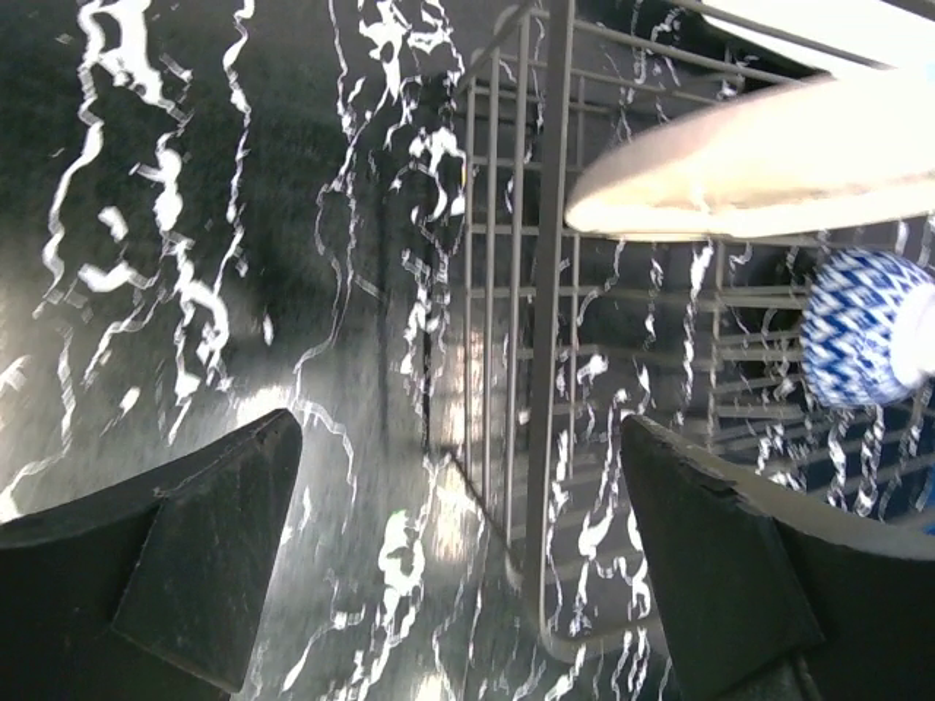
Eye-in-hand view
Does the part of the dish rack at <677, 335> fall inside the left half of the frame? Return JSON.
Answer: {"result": "no"}
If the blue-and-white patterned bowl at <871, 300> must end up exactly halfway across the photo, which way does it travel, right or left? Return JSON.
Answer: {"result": "left"}
